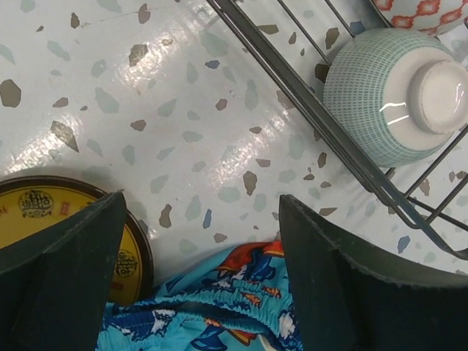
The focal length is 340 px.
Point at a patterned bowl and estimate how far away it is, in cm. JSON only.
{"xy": [399, 93], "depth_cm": 22.4}
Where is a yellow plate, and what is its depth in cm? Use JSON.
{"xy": [10, 211], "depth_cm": 23.6}
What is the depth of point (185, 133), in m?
0.27
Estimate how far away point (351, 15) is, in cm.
28.8
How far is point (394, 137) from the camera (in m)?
0.23
